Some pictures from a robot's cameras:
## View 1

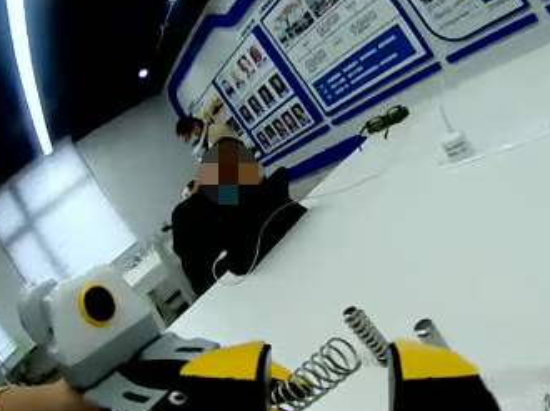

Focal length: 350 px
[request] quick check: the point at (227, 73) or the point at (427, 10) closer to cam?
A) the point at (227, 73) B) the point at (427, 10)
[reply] B
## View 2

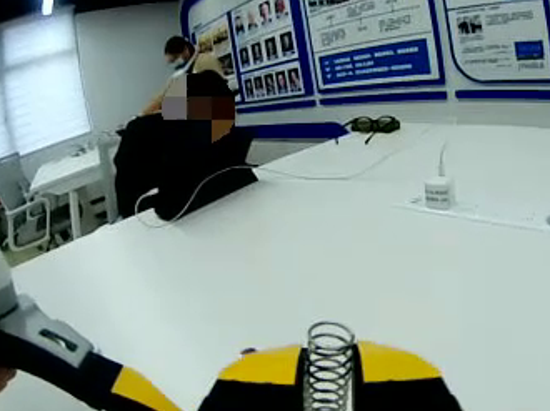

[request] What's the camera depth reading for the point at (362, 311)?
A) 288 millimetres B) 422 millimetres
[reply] A
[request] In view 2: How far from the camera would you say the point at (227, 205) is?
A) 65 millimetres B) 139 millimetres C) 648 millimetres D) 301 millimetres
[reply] C
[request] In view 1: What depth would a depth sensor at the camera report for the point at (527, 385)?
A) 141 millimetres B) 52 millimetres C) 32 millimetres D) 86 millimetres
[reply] A
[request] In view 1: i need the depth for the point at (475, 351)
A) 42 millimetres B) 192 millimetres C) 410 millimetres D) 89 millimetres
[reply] B
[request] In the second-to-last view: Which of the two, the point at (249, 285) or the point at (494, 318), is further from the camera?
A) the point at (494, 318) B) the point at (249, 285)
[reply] B
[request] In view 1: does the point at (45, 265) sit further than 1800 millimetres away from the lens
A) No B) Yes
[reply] B
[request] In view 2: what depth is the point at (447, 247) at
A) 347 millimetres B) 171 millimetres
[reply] A
